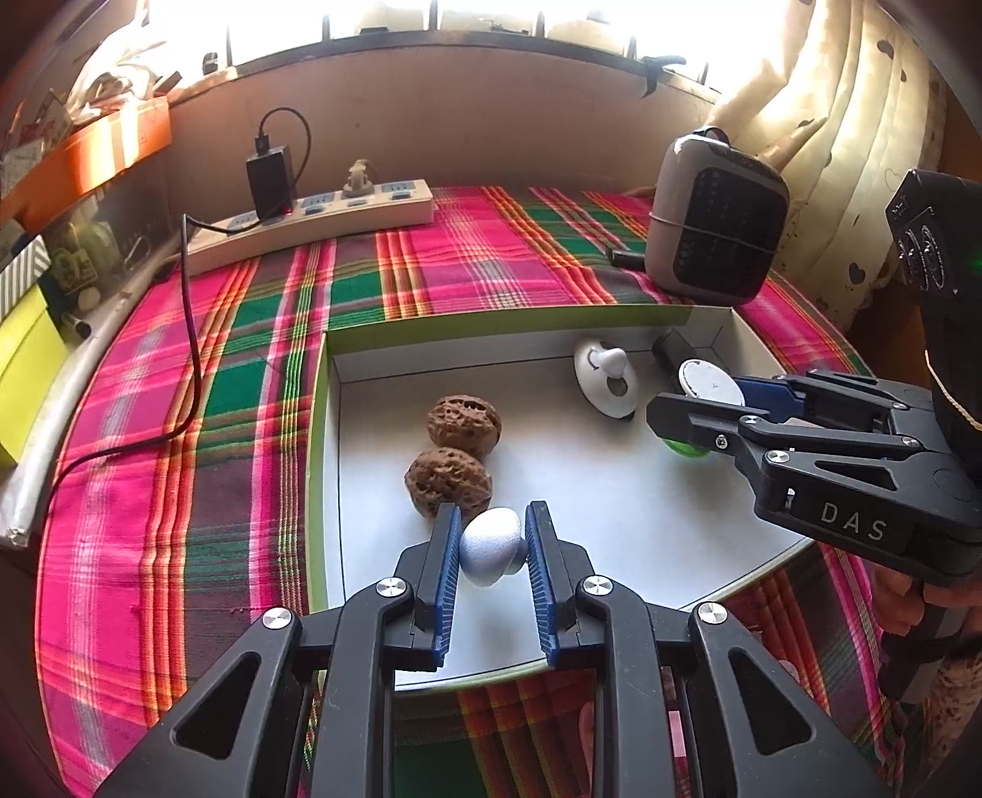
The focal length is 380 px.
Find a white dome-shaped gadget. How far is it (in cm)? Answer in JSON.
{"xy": [605, 372], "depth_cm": 16.9}
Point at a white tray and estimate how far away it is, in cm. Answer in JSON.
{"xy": [669, 525], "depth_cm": 14.6}
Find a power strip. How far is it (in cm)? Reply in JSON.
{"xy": [318, 217], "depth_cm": 27.5}
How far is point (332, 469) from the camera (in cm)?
14.0
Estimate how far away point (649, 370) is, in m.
0.203
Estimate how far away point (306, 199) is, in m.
0.305
